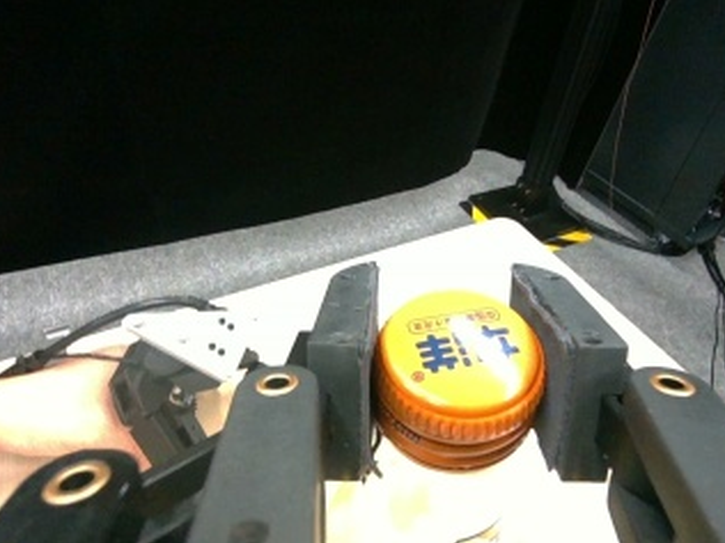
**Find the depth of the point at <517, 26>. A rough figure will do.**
That's 60 in.

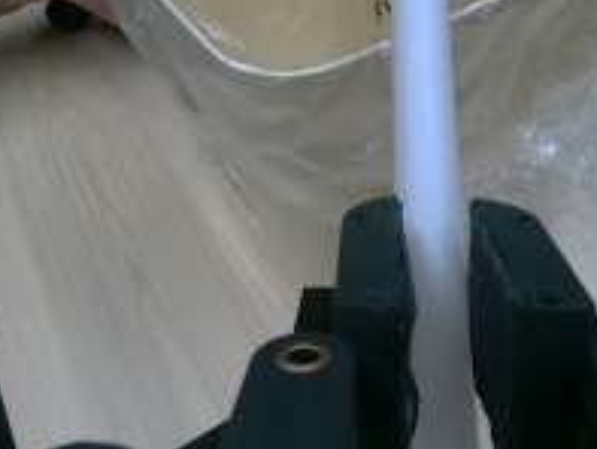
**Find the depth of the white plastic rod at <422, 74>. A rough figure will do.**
That's 5 in.

